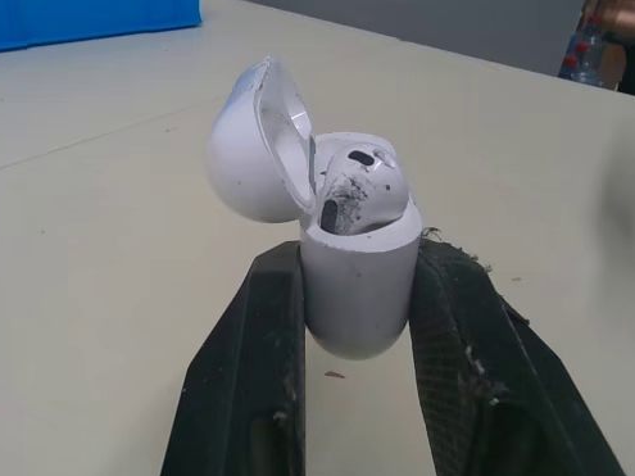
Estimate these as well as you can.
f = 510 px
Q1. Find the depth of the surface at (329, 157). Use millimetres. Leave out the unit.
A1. 79

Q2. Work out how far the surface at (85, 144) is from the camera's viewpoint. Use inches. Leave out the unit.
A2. 12.4

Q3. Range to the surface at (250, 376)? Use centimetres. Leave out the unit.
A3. 6.3

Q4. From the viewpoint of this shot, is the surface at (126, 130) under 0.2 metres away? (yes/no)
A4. no

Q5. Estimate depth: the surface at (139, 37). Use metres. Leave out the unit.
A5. 0.525

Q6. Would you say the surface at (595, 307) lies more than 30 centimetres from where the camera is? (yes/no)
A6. no

